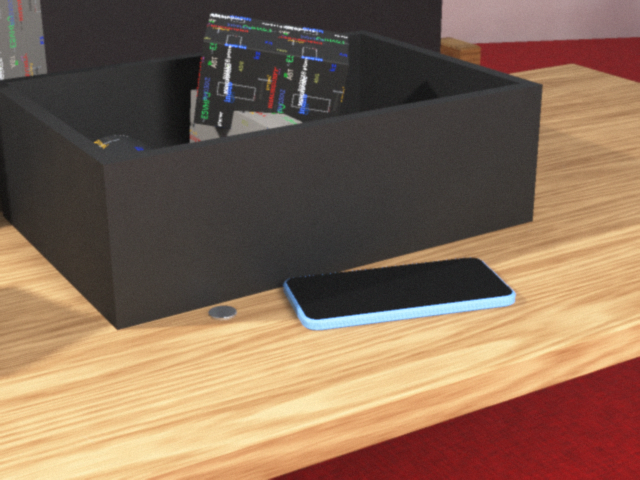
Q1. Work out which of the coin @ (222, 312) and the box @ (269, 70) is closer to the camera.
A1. the coin

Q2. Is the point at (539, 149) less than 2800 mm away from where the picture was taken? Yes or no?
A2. yes

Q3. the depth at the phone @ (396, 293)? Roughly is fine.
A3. 791 mm

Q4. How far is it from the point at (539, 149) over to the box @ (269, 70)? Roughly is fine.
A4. 351 mm

